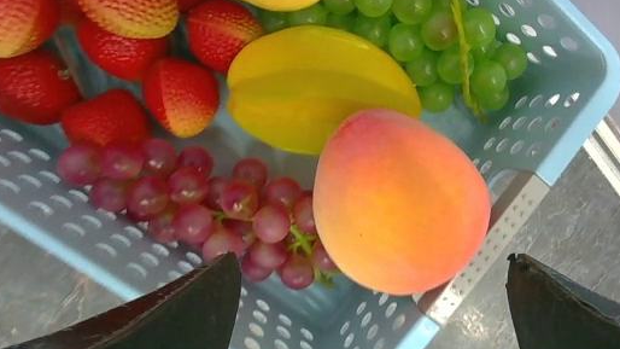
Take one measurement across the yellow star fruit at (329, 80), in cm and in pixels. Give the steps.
True size ~ 8.0 cm
Endpoints: (233, 117), (390, 57)
Apparent size = sqrt((390 - 233)**2 + (117 - 57)**2) = 168 px
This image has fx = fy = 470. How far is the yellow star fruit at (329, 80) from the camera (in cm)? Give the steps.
Distance from the camera = focal length * true size / apparent size = 470 * 8.0 / 168 = 22.4 cm
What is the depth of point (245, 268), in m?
0.244
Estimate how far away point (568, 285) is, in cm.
11.3
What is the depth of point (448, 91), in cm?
25.0
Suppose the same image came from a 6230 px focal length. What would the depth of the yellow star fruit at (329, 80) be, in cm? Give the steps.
Distance from the camera = focal length * true size / apparent size = 6230 * 8.0 / 168 = 296.7 cm
